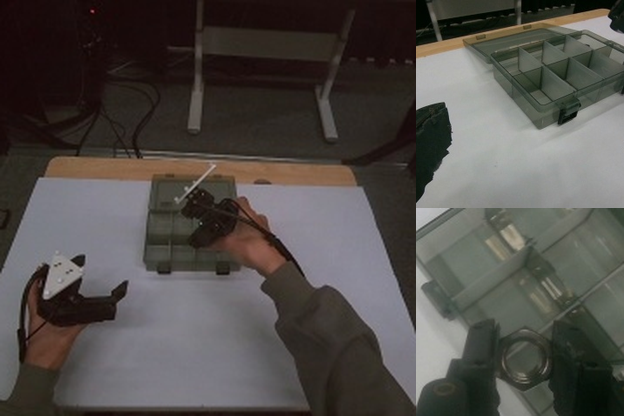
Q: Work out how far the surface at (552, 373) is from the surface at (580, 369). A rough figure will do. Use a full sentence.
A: The segment joining the surface at (552, 373) and the surface at (580, 369) has a length of 2 centimeters.
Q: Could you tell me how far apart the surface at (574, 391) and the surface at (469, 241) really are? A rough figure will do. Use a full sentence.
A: Taking depth into account, the surface at (574, 391) and the surface at (469, 241) are 18 centimeters apart.
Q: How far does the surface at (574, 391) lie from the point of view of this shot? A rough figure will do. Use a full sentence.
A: From the lens, the surface at (574, 391) is about 7 centimeters away.
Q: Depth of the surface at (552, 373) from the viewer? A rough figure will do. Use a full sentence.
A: The camera sees the surface at (552, 373) at a depth of 9 centimeters.
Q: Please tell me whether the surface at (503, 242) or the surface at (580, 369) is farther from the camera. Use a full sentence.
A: Seen from the camera, of the surface at (503, 242) and the surface at (580, 369) the further one is the surface at (503, 242).
